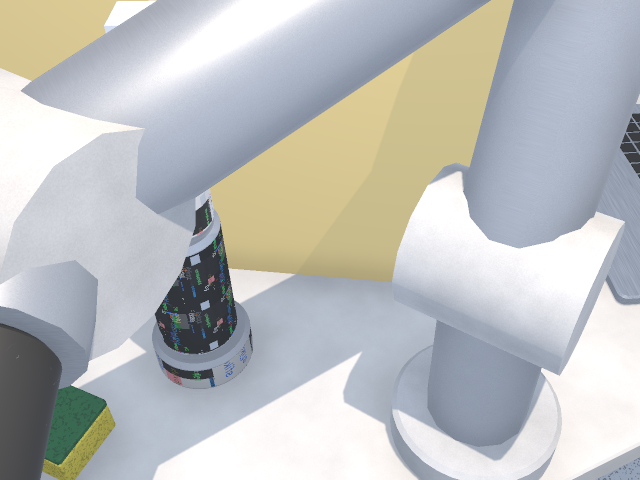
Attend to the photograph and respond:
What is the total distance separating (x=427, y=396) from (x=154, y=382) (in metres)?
0.24

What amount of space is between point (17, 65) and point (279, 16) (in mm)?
386

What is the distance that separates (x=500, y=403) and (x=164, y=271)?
0.28 meters

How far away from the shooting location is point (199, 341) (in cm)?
57.0

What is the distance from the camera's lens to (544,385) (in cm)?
55.5

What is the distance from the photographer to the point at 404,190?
604mm

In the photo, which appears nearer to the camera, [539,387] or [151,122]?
[151,122]

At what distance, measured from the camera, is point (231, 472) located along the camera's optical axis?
547 mm

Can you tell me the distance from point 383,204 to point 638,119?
1.363 feet

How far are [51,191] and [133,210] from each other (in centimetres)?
4.3

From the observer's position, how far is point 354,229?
64.4 centimetres

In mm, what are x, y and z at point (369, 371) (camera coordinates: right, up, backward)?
(43, -114, -611)

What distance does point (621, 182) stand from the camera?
765 mm

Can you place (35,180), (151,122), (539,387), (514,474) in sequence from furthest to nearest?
(539,387)
(514,474)
(151,122)
(35,180)

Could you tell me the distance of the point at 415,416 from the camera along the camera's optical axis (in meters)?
0.54

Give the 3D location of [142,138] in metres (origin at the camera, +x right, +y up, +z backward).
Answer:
(-0.067, 0.038, -0.264)

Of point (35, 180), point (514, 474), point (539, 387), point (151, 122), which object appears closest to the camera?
point (35, 180)

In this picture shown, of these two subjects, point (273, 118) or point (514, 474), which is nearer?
point (273, 118)

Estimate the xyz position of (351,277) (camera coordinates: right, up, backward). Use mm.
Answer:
(31, -37, -689)

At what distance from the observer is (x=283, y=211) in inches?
25.24

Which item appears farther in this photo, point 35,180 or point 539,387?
point 539,387

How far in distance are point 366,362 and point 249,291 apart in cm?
14.0

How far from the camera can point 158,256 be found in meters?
0.30
